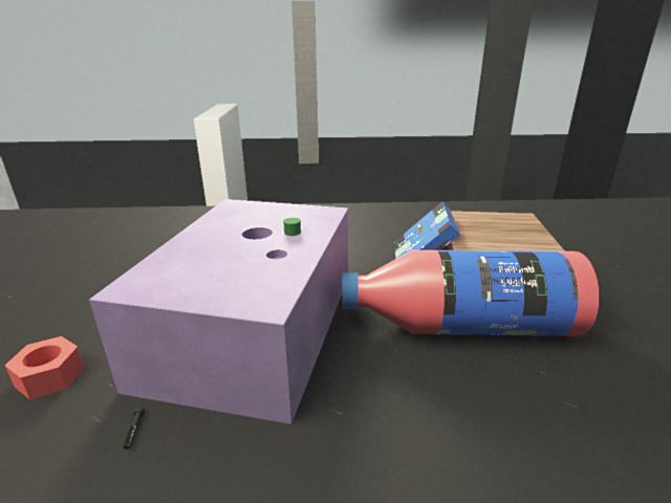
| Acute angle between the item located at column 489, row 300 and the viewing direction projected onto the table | 88° |
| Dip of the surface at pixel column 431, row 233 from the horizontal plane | 46° |
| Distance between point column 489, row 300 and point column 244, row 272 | 18.1 cm |
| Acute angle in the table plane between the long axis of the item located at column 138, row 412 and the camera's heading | 7° |
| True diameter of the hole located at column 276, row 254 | 1.6 cm |
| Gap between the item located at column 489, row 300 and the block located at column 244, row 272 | 0.8 cm |
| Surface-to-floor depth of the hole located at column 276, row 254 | 0.7 cm |
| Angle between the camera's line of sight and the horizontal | 26° |
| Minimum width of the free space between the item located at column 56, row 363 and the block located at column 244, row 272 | 3.9 cm |
